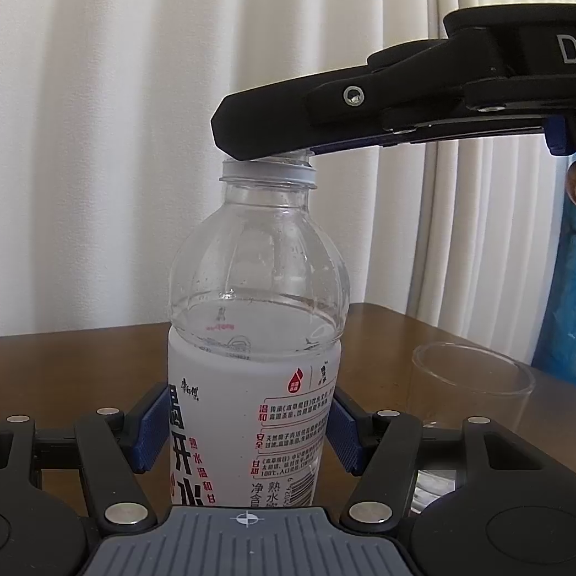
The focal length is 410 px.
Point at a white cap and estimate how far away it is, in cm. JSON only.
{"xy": [276, 169], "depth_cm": 11.0}
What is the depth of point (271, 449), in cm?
12.5
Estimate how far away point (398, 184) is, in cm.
65.8
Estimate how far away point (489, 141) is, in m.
0.706
